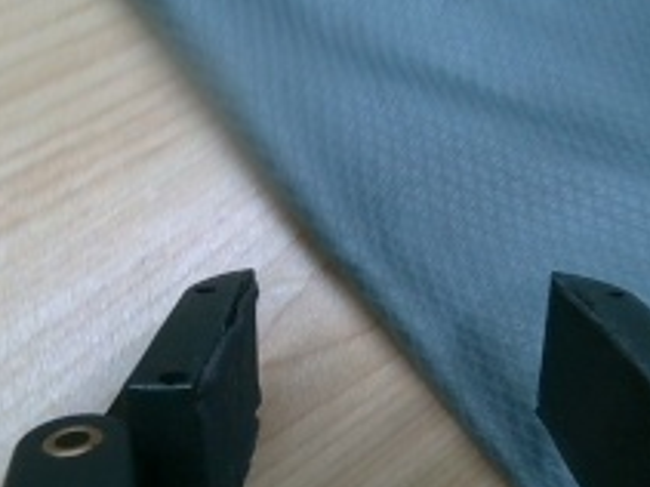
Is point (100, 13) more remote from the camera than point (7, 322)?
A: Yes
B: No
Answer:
A
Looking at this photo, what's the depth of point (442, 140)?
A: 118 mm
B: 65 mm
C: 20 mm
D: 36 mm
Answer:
A
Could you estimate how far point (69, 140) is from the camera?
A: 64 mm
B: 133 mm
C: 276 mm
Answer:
B
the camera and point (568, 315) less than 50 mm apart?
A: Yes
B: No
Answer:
B
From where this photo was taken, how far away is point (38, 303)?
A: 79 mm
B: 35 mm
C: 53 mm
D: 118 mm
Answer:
D
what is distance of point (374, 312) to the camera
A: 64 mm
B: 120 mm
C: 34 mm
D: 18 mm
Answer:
B
